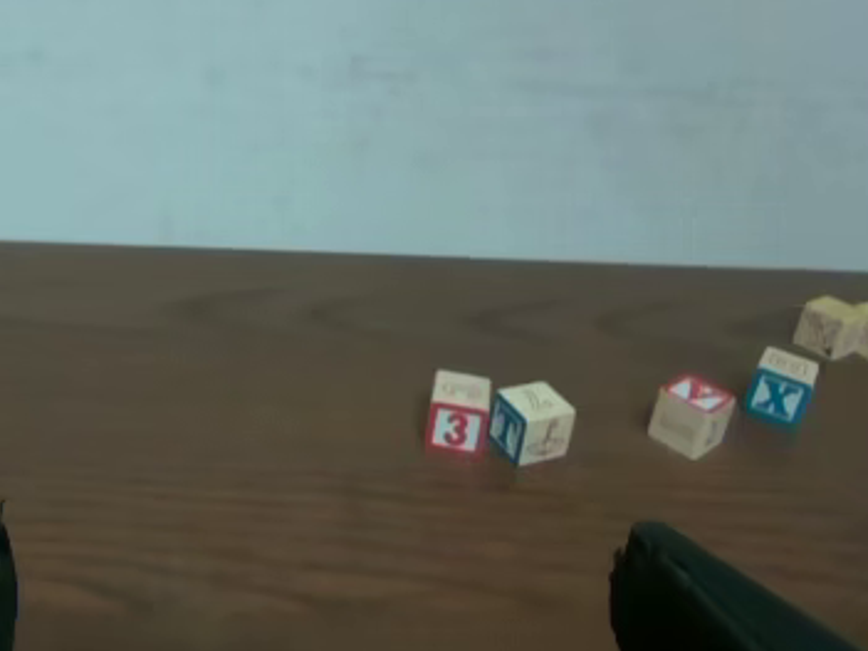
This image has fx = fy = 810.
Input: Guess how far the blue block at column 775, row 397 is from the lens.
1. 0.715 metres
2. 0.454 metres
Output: 2
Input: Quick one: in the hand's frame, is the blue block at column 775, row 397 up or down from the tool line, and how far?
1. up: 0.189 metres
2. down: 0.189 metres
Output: 2
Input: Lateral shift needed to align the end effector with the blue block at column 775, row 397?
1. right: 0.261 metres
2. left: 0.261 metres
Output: 1
